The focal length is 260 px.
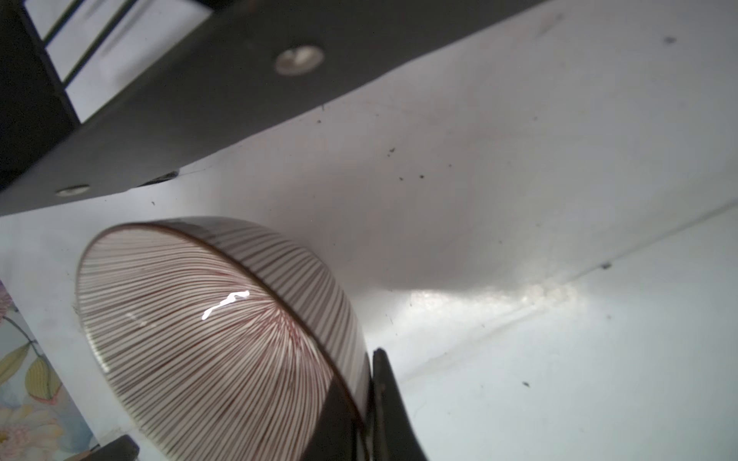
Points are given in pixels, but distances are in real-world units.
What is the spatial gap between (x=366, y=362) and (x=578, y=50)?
10.5cm

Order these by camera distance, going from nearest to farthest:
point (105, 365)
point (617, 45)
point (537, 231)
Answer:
point (617, 45), point (537, 231), point (105, 365)

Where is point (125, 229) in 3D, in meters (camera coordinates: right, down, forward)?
(-0.078, 0.003, 0.087)

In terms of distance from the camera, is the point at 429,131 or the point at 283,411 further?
the point at 283,411

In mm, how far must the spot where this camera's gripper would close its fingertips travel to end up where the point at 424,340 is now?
41

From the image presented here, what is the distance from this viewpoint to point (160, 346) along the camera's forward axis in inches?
4.89

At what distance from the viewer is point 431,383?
12.7 centimetres

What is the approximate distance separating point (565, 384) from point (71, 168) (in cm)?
17.7

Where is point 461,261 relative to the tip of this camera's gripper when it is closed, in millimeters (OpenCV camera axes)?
(42, -35, 8)

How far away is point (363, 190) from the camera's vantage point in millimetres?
108

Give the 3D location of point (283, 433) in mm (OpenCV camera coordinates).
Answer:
(-35, 93, 120)

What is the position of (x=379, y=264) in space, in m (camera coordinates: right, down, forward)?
(0.009, 0.019, 0.117)

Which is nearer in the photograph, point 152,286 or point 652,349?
point 652,349

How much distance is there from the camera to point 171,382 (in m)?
0.124

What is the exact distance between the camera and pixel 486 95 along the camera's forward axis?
0.269ft

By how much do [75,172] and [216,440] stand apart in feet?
0.393

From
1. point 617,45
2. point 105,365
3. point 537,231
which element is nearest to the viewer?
point 617,45

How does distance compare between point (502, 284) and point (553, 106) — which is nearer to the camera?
point (553, 106)

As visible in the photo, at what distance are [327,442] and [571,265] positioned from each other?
92 millimetres

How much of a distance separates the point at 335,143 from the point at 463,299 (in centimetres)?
8.0

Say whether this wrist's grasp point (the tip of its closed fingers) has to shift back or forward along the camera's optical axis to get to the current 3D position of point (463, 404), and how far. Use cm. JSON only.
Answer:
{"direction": "forward", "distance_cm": 2.9}

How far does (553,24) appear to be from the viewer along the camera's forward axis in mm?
71

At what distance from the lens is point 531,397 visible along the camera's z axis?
4.30 inches

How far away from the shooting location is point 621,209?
0.259 feet

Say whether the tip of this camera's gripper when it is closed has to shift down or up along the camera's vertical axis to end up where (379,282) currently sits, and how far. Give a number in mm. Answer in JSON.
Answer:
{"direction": "up", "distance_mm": 23}

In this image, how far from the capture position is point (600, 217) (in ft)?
0.267

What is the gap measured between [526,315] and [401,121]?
8.4 centimetres
